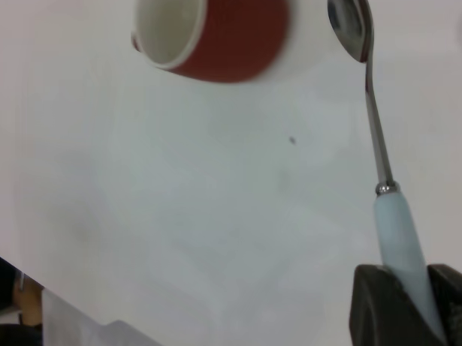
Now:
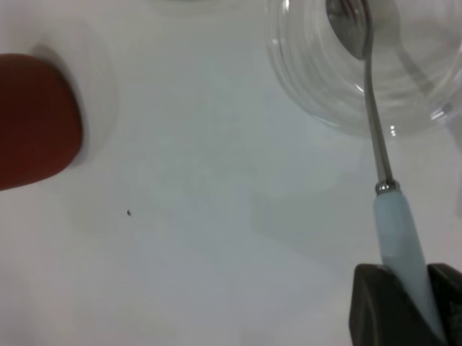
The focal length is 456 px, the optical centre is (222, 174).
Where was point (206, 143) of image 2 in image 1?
[429, 100]
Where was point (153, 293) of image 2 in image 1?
[281, 216]
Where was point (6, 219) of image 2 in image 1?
[120, 106]
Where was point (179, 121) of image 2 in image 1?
[407, 73]
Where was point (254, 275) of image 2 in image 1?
[420, 229]
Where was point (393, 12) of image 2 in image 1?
out of view
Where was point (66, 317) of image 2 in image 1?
[151, 213]
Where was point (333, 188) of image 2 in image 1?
out of view
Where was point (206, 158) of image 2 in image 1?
[421, 113]
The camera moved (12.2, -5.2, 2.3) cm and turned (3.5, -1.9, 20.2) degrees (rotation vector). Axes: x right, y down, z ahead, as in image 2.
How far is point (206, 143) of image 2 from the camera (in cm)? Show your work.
Match in image 1: (429, 100)
Lens distortion: small
With the camera's turn undone = (429, 100) rotated by (-3.5, 1.9, -20.2) degrees = (411, 57)
Parallax in x = 411 - 206 = 205 px
Pixels from centre = 411 - 222 = 189 px
Depth = (focal length × move right - pixels from centre × move ahead) / parallax = (456 × 12.2 - 189 × 2.3) / 205 = (5563.2 - 434.7) / 205 = 5128.5 / 205 = 25.0 cm
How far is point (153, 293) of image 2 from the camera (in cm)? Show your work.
Match in image 1: (281, 216)
Lens distortion: small
With the camera's turn undone = (281, 216) rotated by (-3.5, 1.9, -20.2) degrees = (312, 218)
Parallax in x = 312 - 153 = 159 px
Pixels from centre = 312 - 222 = 90 px
Depth = (focal length × move right - pixels from centre × move ahead) / parallax = (456 × 12.2 - 90 × 2.3) / 159 = (5563.2 - 207) / 159 = 5356.2 / 159 = 33.7 cm
